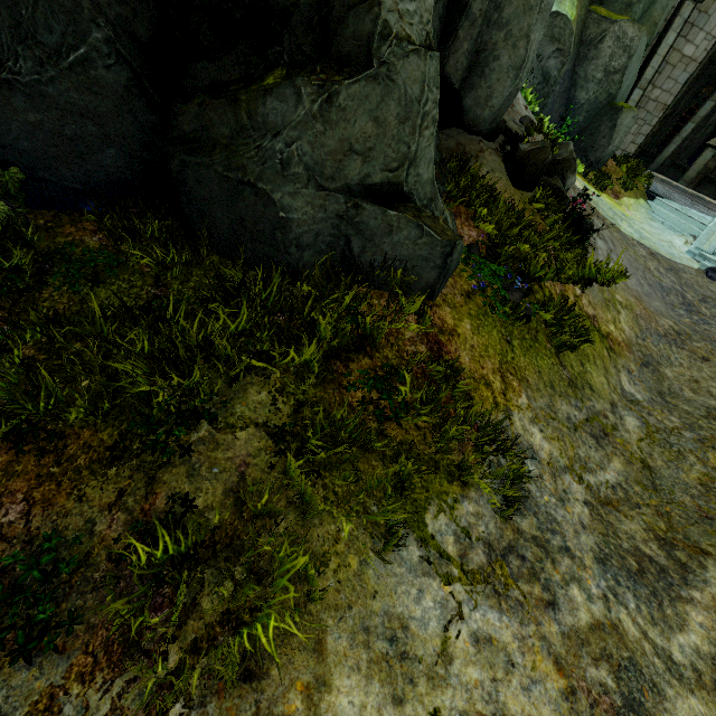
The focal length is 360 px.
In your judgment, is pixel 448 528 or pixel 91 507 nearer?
pixel 91 507

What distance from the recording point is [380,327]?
3361mm

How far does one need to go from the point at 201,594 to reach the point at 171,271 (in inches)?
111

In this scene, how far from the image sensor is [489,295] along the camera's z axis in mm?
4680

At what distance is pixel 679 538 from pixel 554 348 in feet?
8.14

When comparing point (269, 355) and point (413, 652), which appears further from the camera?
point (269, 355)

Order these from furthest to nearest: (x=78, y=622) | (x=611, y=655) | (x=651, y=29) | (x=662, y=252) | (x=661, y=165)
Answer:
1. (x=661, y=165)
2. (x=651, y=29)
3. (x=662, y=252)
4. (x=611, y=655)
5. (x=78, y=622)

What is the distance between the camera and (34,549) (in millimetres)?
1994

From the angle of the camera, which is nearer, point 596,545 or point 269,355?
point 269,355

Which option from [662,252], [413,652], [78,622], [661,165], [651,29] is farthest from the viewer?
[661,165]

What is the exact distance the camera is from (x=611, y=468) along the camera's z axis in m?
4.32

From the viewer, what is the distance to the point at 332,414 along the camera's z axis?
2602 mm

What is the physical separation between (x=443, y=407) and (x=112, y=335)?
9.25ft

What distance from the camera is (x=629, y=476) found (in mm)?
4305

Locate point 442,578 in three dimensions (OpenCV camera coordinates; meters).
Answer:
(0.58, 1.51, 2.44)

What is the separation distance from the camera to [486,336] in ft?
14.5

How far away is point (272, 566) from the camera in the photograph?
7.10 feet

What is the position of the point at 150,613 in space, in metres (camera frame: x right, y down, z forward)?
(-1.10, 1.36, 1.90)

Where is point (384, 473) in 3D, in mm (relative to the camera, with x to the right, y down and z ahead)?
(188, 829, 2562)

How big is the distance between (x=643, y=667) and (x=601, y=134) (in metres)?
16.5

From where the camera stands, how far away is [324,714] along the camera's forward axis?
5.98 ft

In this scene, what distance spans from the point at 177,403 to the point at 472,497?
241 cm

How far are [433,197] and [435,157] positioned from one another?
2.10 meters
